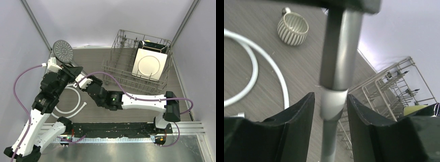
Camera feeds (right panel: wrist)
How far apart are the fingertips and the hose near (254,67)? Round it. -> 32 centimetres from the fingertips.
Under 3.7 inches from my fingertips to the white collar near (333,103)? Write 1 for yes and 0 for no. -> 1
